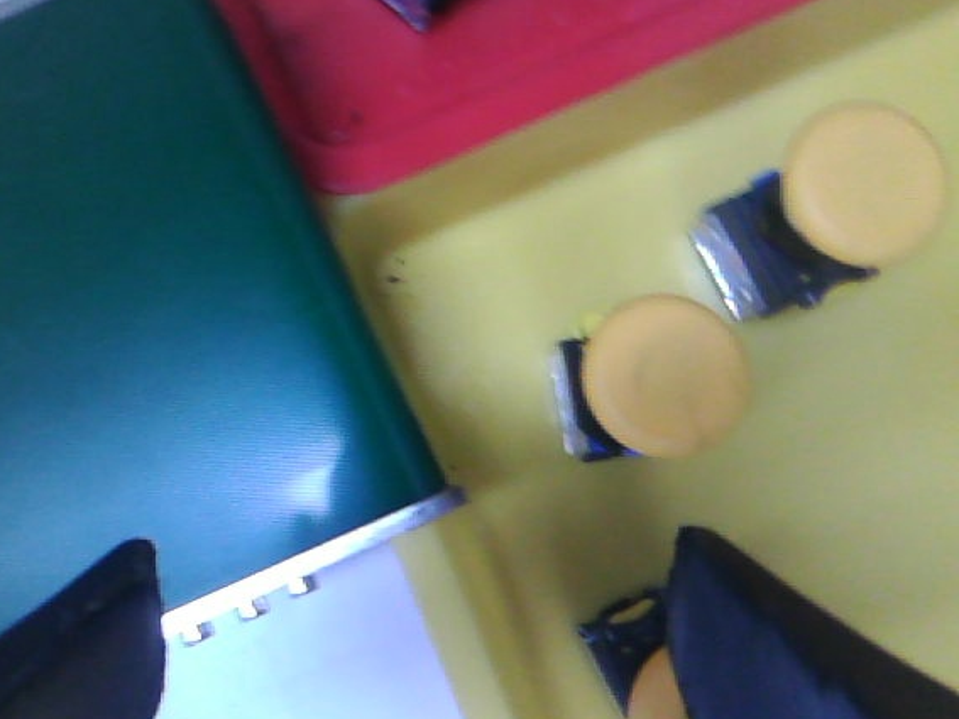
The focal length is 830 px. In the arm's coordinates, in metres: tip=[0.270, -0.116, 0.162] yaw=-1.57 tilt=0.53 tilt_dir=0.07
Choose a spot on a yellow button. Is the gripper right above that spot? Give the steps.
Yellow button: at (863, 171)
Where the gripper would land: (449, 555)
Offset right in the image: about 0.101 m
Offset up in the image: about 0.089 m
Image right, in the arm's axes = (cos(yaw), sin(yaw)) = (cos(-1.57), sin(-1.57)) = (0.001, -1.000)
Image up, in the arm's axes = (-sin(yaw), cos(yaw)) = (1.000, 0.001)
Move = offset right * image right + offset up * image up = 0.101 * (0.001, -1.000) + 0.089 * (1.000, 0.001) = (0.089, -0.101) m
Goal = tip + move = (0.270, -0.116) + (0.089, -0.101) = (0.359, -0.217) m
Length of the move = sqrt(0.089^2 + (-0.101)^2) = 0.135 m
Lined up (within 0.02 m)? 0.135 >= 0.02, so no
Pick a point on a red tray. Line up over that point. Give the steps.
Red tray: at (374, 98)
Where the gripper would land: (449, 555)
Offset right in the image: about -0.021 m
Offset up in the image: about 0.149 m
Image right, in the arm's axes = (cos(yaw), sin(yaw)) = (cos(-1.57), sin(-1.57)) = (0.001, -1.000)
Image up, in the arm's axes = (-sin(yaw), cos(yaw)) = (1.000, 0.001)
Move = offset right * image right + offset up * image up = -0.021 * (0.001, -1.000) + 0.149 * (1.000, 0.001) = (0.149, 0.021) m
Goal = tip + move = (0.270, -0.116) + (0.149, 0.021) = (0.419, -0.095) m
Length of the move = sqrt(0.149^2 + 0.021^2) = 0.150 m
Lined up before the move (within 0.02 m)? 0.150 >= 0.02, so no
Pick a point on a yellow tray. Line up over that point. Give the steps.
Yellow tray: at (482, 256)
Where the gripper would land: (449, 555)
Offset right in the image: about 0.013 m
Offset up in the image: about 0.095 m
Image right, in the arm's axes = (cos(yaw), sin(yaw)) = (cos(-1.57), sin(-1.57)) = (0.001, -1.000)
Image up, in the arm's axes = (-sin(yaw), cos(yaw)) = (1.000, 0.001)
Move = offset right * image right + offset up * image up = 0.013 * (0.001, -1.000) + 0.095 * (1.000, 0.001) = (0.095, -0.013) m
Goal = tip + move = (0.270, -0.116) + (0.095, -0.013) = (0.365, -0.129) m
Length of the move = sqrt(0.095^2 + (-0.013)^2) = 0.096 m
Lined up before the move (within 0.02 m)? 0.096 >= 0.02, so no
